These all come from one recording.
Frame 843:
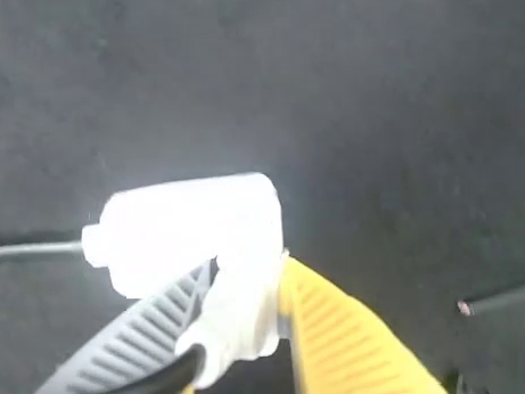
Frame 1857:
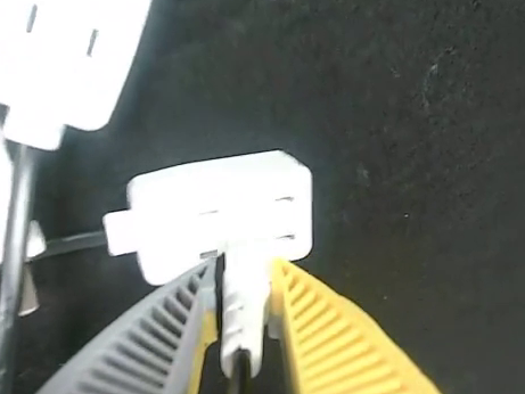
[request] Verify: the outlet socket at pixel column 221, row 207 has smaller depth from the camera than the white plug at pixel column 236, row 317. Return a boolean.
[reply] False
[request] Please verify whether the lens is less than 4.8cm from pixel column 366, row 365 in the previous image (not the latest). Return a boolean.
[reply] False
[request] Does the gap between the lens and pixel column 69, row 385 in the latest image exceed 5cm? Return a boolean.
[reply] True
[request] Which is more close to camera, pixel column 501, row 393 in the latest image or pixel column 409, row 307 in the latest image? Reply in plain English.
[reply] It looks like pixel column 409, row 307 in the latest image is nearer.
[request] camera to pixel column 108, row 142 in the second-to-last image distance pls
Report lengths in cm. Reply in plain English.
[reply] Roughly 15.1cm.
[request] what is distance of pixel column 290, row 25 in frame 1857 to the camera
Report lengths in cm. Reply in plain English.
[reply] Its depth is about 14.8cm.
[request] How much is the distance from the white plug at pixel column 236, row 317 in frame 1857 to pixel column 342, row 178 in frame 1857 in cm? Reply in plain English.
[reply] I'd say 7.3cm.
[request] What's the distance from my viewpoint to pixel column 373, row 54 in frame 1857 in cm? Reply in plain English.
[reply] It's roughly 16.0cm from the lens.
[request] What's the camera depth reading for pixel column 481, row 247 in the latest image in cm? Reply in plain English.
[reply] About 20.2cm from the camera.
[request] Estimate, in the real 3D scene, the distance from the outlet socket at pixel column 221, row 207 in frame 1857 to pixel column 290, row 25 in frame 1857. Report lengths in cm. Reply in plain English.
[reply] The distance is about 5.6cm.
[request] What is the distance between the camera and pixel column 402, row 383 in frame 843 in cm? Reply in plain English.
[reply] The camera is 8.6cm from pixel column 402, row 383 in frame 843.
